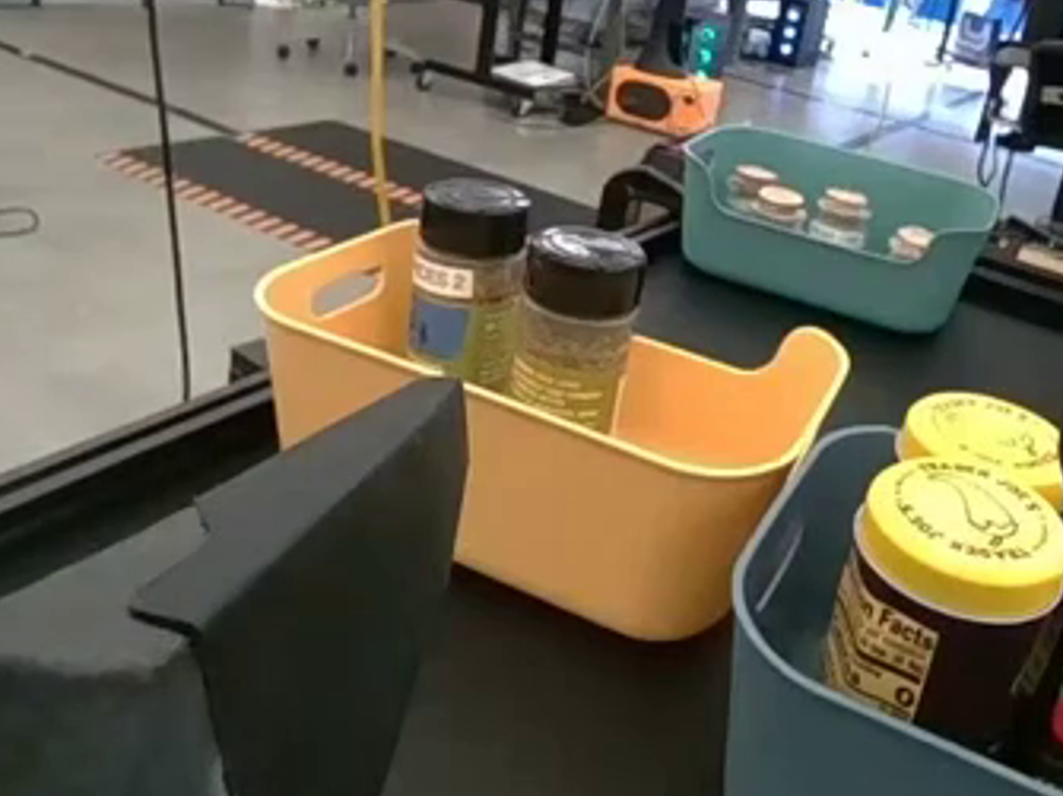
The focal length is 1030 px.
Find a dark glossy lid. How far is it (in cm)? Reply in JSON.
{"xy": [474, 214], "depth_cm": 41.0}
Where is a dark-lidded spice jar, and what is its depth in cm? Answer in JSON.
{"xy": [585, 264], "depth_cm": 37.5}
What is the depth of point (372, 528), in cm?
8.1
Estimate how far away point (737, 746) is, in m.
0.260
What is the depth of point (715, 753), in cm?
30.8
